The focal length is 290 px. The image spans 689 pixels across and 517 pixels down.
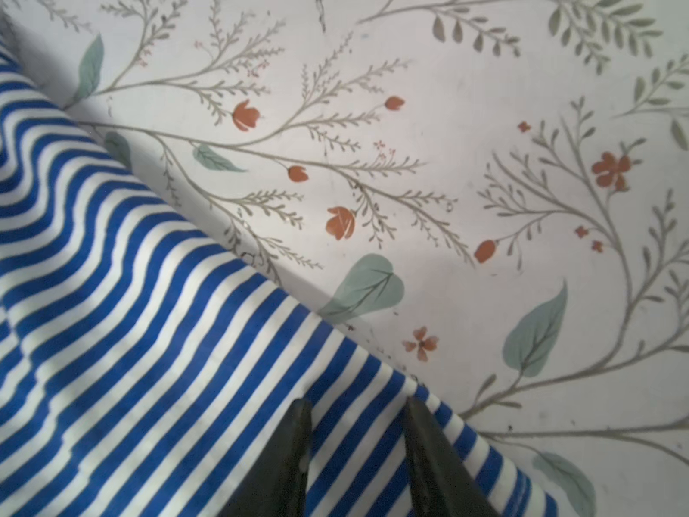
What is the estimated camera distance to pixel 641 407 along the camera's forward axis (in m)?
0.09

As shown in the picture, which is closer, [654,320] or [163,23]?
[654,320]

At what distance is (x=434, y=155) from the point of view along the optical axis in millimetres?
104

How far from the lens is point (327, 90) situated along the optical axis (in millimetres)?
112

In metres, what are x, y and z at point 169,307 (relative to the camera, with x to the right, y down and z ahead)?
(-0.061, 0.016, 0.104)

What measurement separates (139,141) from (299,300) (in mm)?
90

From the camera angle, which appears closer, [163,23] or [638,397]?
[638,397]

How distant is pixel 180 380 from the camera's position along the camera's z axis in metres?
0.10

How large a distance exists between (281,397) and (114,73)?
0.464ft

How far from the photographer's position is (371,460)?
0.10 meters

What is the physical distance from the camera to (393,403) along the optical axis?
0.10 m

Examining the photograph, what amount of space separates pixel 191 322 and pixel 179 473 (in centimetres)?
4.6

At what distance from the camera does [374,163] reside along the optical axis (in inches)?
4.21

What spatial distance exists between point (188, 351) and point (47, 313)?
0.05 meters

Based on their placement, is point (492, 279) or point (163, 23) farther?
point (163, 23)

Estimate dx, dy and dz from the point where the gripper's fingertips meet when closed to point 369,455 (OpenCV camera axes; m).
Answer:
(0.005, 0.012, 0.000)

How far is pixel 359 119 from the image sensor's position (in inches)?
4.30

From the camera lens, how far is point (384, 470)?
9.5cm

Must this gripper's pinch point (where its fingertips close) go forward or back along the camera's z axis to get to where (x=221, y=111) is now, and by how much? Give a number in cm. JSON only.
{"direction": "forward", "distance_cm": 2.1}

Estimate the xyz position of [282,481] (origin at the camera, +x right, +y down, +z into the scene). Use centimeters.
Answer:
(-1.3, 4.6, 6.6)

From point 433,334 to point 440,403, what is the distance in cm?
2.1

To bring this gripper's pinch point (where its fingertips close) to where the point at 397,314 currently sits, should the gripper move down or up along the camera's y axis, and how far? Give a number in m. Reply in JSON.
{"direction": "up", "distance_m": 0.030}

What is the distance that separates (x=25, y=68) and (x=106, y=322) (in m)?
0.11

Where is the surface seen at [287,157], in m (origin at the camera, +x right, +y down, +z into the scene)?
(-0.021, -0.037, 0.112)

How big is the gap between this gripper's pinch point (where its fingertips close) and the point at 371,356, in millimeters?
19
